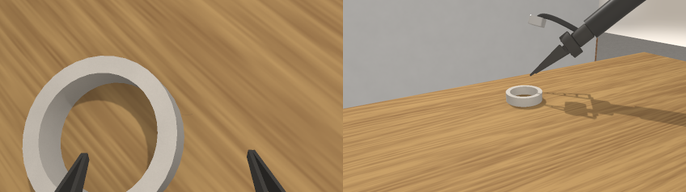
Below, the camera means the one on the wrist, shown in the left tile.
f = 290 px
required lateral move for the roll of tape at (54, 117): Left
the roll of tape at (54, 117) ahead of fingertips along the gripper's axis: 6 centimeters
